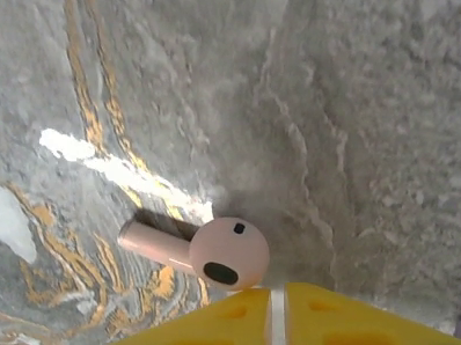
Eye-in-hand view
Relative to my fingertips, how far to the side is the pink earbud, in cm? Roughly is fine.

left 1

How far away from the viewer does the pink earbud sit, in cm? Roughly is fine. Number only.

9

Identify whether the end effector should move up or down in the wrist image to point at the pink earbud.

up

